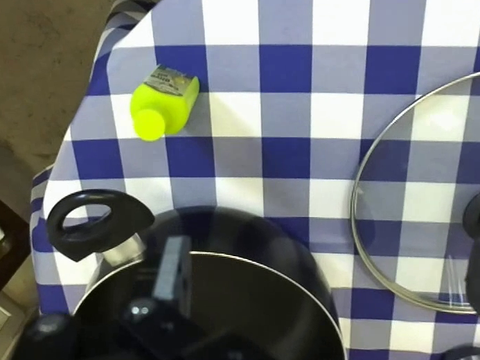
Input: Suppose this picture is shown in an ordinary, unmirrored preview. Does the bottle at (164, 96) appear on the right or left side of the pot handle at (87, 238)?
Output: right
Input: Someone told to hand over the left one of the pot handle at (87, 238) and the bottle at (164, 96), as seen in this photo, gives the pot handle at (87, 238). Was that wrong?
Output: no
